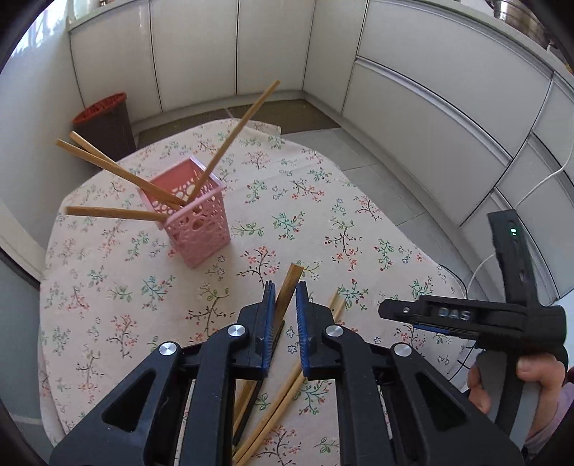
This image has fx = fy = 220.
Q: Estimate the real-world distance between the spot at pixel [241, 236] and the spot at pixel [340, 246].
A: 0.135 m or so.
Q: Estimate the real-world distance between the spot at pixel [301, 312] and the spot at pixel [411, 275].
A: 0.258 m or so.
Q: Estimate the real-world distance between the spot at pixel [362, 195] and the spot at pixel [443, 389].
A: 0.351 m or so.
